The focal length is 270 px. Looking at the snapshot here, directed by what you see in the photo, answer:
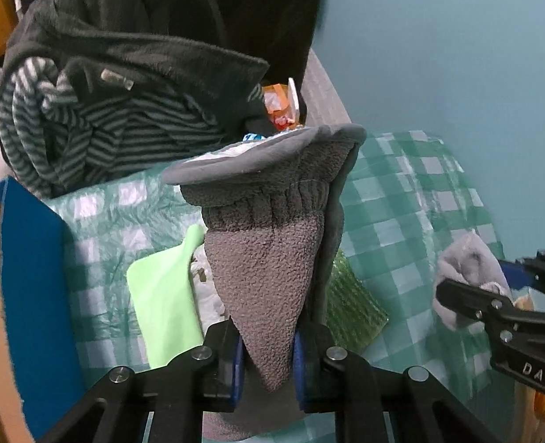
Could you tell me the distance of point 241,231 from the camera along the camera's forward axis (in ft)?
0.301

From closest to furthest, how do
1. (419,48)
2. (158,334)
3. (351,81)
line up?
1. (158,334)
2. (419,48)
3. (351,81)

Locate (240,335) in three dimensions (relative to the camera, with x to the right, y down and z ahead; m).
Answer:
(-0.011, 0.038, 0.085)

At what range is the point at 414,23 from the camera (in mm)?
372

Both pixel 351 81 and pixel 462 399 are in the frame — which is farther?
pixel 351 81

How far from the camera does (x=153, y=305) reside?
0.229 m

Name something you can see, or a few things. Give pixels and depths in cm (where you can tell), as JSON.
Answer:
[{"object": "brown-grey fleece mitten", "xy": [268, 260], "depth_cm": 8.7}, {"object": "open blue cardboard box", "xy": [34, 277]}, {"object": "green-and-white checked tabletop", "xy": [413, 215], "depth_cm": 31.1}, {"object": "flat lime-green cloth", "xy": [162, 300], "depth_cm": 22.4}]

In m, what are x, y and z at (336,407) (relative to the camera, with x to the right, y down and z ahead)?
(0.019, 0.052, 0.062)

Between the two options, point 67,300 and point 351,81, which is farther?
point 351,81

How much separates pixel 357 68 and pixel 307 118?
1.535ft

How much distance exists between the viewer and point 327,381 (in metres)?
0.068

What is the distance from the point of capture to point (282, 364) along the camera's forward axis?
3.33 inches

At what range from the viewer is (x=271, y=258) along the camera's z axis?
8.7 centimetres

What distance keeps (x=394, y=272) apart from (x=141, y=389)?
28.1 centimetres

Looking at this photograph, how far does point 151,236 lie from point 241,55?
303 mm

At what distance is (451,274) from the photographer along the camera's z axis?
14.4 cm

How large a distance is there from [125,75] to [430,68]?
52.7 cm

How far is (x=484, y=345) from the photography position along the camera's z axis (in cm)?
24.7
